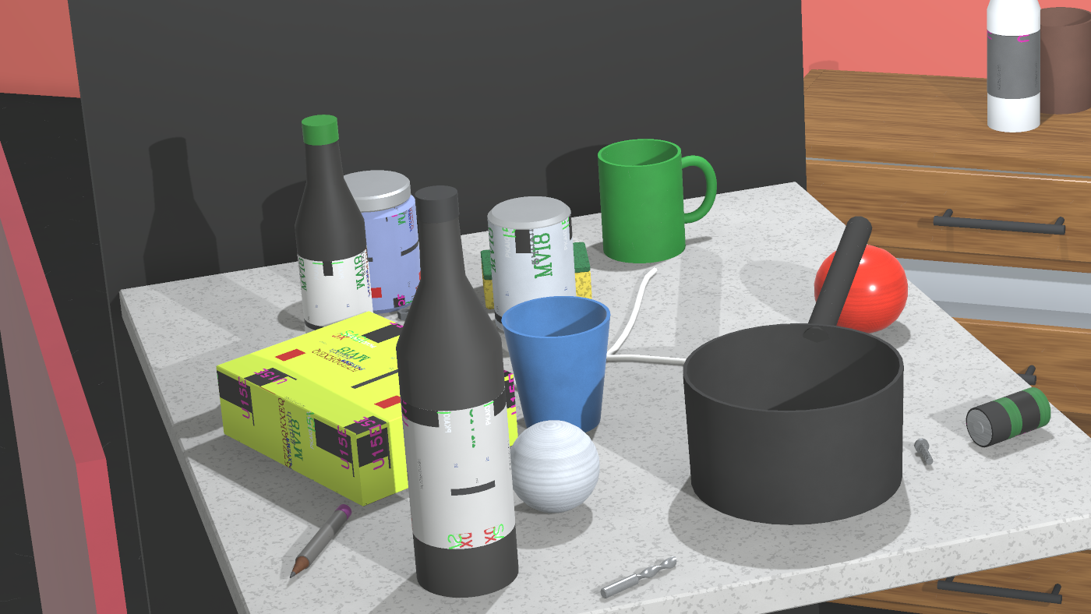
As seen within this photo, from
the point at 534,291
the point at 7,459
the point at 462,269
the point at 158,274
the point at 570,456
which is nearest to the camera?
the point at 462,269

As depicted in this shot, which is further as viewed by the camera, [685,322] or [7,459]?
[7,459]

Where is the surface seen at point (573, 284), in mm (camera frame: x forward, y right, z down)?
(2468, 25, -20)

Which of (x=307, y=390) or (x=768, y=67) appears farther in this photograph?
(x=768, y=67)

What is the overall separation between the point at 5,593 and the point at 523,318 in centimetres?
147.9

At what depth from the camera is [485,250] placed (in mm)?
2572

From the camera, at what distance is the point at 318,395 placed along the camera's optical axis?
2219 millimetres

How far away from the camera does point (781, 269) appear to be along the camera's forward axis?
257.5 cm

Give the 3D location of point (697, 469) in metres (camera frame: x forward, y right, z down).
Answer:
(2.135, 0.118, 0.125)

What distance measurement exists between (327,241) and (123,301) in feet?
1.13

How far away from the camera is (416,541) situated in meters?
2.03

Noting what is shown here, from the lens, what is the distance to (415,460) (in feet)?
6.54

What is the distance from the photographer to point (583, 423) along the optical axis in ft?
7.43

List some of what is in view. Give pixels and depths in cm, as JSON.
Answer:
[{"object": "box", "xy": [329, 406], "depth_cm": 219.7}, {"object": "bolt", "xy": [923, 449], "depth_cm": 218.2}]

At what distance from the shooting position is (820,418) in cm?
205.9

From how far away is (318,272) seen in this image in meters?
2.35

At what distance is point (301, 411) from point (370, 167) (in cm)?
51.0

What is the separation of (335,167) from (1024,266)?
1077 millimetres
